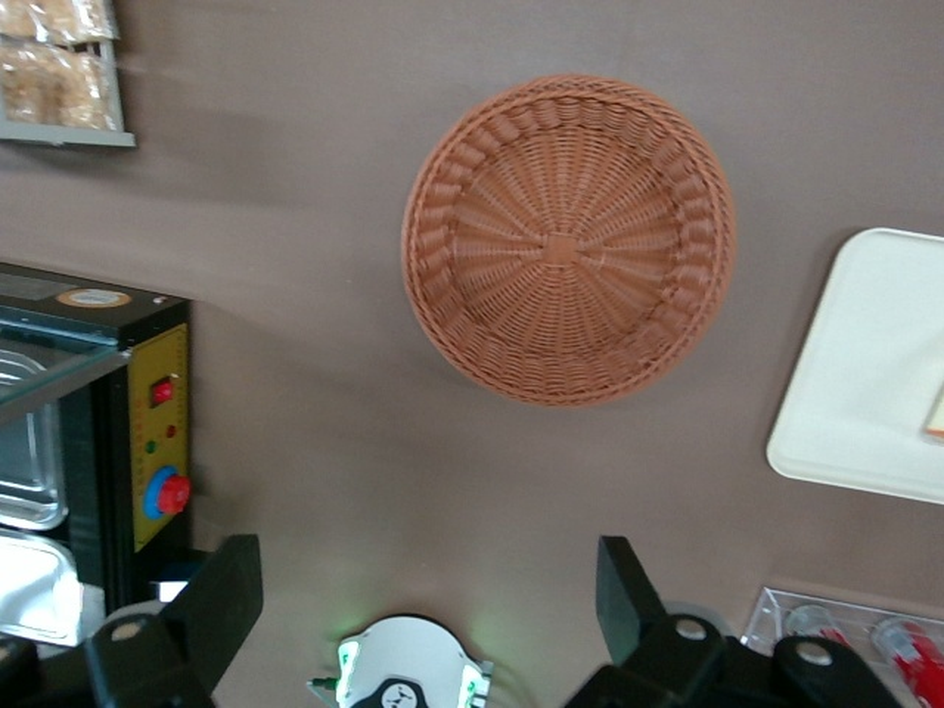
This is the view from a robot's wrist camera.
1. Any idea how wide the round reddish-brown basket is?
about 0.288 m
